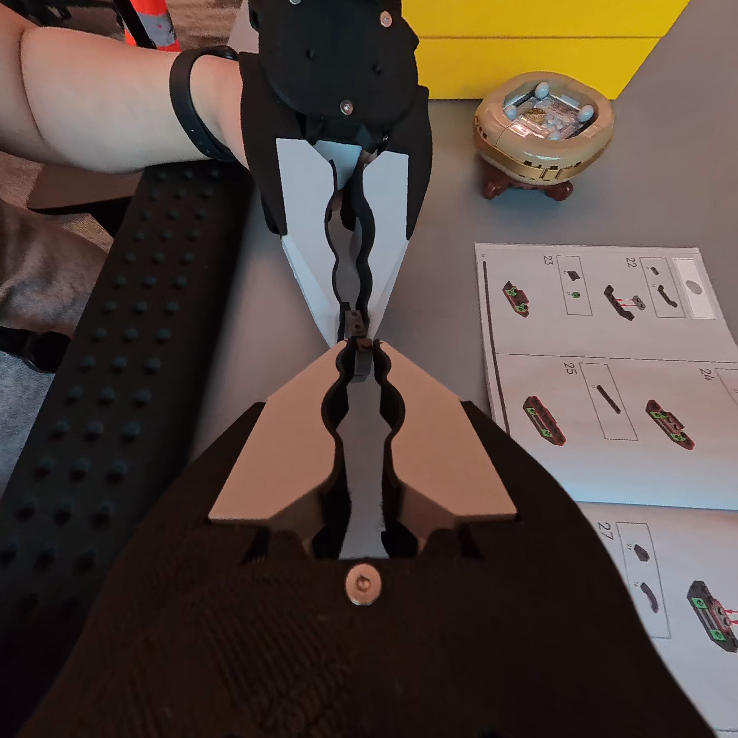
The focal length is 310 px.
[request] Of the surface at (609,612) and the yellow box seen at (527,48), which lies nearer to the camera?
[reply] The surface at (609,612) is closer to the camera.
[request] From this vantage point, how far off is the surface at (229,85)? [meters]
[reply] It's about 0.191m away.
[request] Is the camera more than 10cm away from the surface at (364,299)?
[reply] Yes
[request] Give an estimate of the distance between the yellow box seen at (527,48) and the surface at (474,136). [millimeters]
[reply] About 119mm apart.
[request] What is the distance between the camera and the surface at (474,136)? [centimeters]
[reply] Its depth is about 24.7cm.
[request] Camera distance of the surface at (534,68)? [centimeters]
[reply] 29.0cm.
